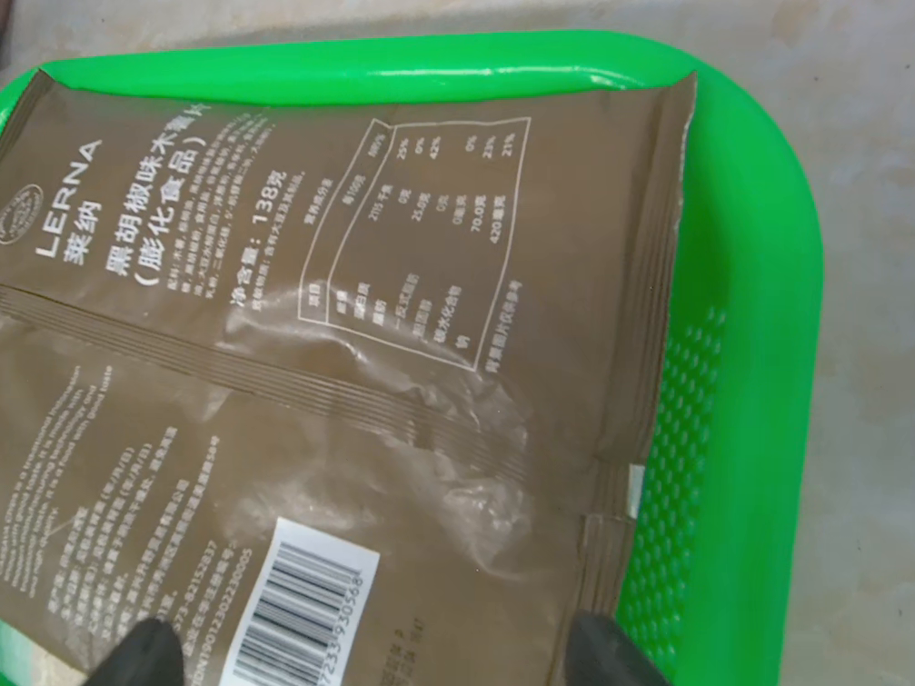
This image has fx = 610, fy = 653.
| the olive-brown bag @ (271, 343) along-axis distance ahead of gripper | 9.8 cm |
| Image-frame vertical shift to point the gripper at the green basket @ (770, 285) | up |
| the green basket approach depth from the gripper tips | 6.8 cm |
| the green basket left/right of gripper | right |
| the olive-brown bag horizontal offset from tool tip | left: 3.3 cm |
